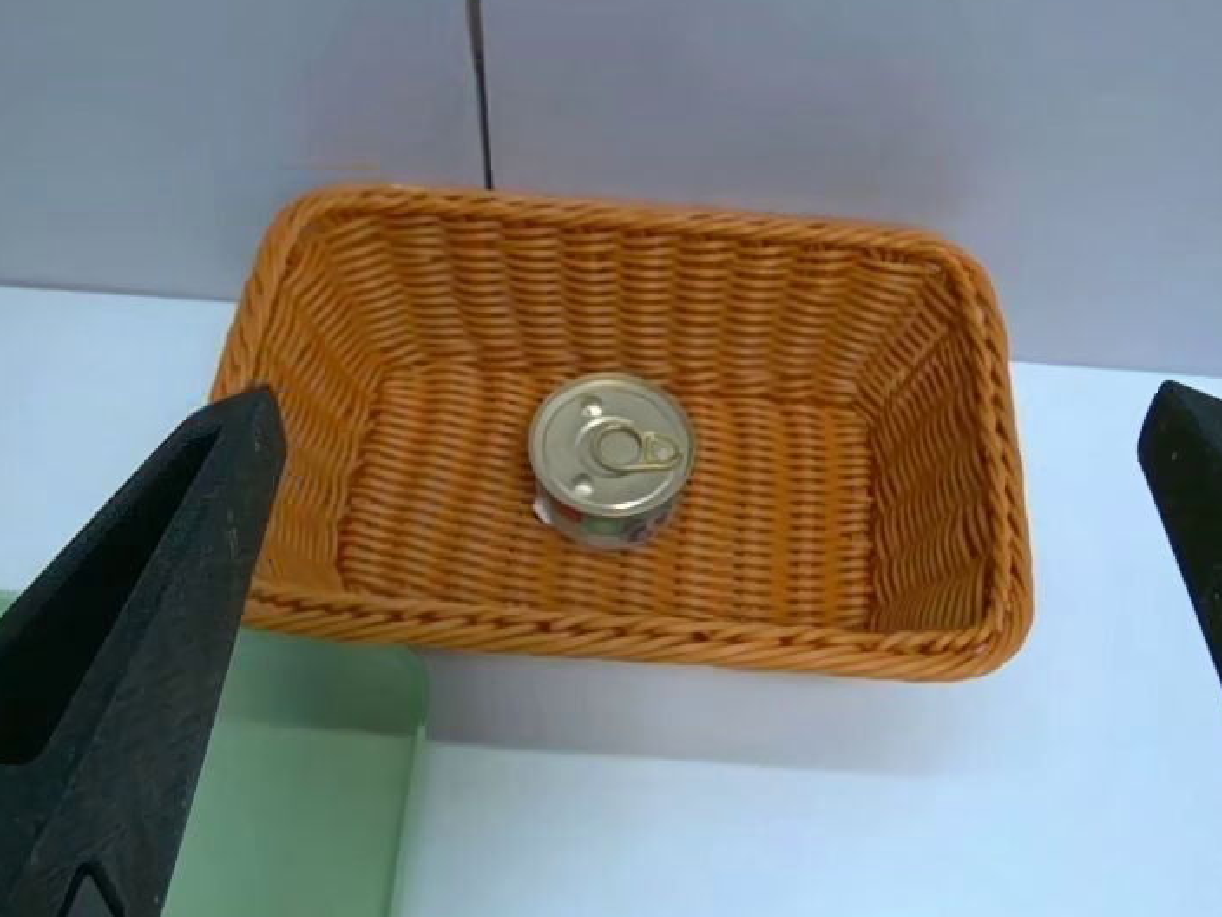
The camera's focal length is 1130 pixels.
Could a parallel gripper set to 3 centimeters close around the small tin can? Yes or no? no
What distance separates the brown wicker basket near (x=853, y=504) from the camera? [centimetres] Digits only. 48.4
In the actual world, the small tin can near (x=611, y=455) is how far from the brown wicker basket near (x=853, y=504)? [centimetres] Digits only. 11.0
